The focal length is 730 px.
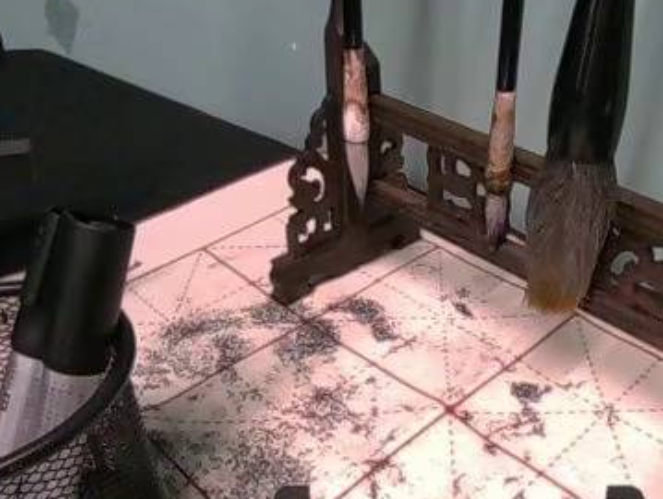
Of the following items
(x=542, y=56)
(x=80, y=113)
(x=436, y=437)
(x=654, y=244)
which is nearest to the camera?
(x=654, y=244)

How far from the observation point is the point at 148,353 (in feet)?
1.221

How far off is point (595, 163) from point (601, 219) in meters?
0.022

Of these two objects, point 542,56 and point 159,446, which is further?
point 542,56

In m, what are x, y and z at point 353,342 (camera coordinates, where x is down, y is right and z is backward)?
(0.047, 0.012, -0.367)

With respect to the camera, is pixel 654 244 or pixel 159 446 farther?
pixel 159 446

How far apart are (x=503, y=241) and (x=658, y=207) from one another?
7.9 centimetres

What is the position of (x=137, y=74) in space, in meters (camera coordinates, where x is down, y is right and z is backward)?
(-0.163, -0.179, -0.714)

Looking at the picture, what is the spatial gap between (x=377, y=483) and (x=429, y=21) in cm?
28.4

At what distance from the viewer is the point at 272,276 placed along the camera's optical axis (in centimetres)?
39.5

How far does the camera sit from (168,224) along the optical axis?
1.572ft

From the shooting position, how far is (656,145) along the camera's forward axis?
0.364m

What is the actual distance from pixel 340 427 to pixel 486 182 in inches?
4.86

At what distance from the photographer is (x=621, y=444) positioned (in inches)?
11.59

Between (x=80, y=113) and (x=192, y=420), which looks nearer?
(x=192, y=420)

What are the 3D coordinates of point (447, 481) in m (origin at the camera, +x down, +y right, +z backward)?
(0.094, 0.047, -0.287)

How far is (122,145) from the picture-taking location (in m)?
0.590

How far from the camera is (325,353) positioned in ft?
1.185

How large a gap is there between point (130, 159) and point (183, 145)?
0.041 meters

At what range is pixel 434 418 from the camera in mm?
318

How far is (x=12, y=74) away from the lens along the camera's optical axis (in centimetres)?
74.5

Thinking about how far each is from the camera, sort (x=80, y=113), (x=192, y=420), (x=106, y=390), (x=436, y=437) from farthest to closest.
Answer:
1. (x=80, y=113)
2. (x=192, y=420)
3. (x=436, y=437)
4. (x=106, y=390)

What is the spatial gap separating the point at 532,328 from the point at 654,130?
0.121 m
